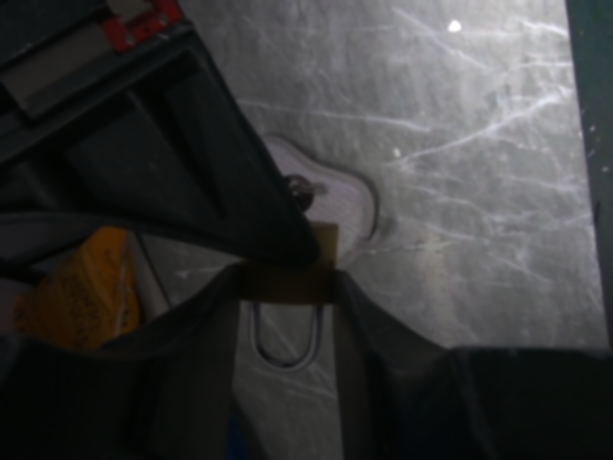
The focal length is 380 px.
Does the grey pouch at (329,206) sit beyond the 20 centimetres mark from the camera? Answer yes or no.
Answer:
yes
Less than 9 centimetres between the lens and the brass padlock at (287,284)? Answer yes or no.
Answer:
no
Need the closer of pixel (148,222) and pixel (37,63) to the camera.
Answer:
pixel (37,63)
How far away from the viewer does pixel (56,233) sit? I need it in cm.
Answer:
56.8 centimetres
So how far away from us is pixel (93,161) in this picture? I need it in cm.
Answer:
11.1 centimetres
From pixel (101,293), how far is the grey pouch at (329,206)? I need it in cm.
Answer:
30.7 centimetres
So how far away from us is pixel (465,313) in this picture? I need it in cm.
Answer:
32.1 centimetres
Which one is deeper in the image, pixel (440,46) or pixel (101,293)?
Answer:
pixel (101,293)
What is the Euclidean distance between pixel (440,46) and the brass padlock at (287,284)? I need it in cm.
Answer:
26.3 centimetres
